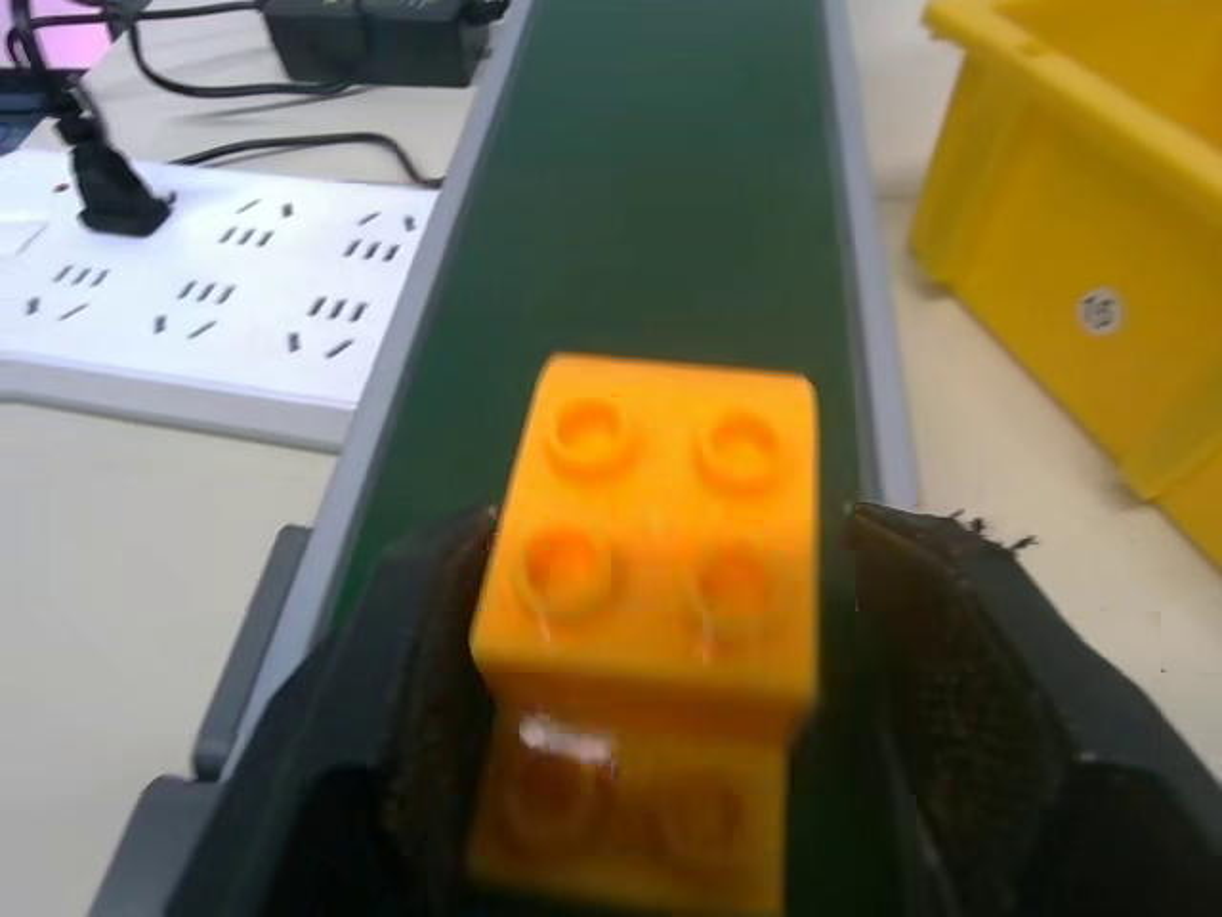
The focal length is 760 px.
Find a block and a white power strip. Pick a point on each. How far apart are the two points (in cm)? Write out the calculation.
Block: pixel (646, 600), depth: about 7.8 cm
White power strip: pixel (239, 319), depth: about 22.2 cm
Difference in the image plane: about 12.6 cm
Depth difference = 22.2 - 7.8 = 14.4 cm
Total distance = sqrt(difference in the image plane^2 + depth difference^2) = sqrt(12.6^2 + 14.4^2) = 19.1 cm
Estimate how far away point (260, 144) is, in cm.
31.7
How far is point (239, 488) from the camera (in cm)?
20.9
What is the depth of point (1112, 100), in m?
0.166
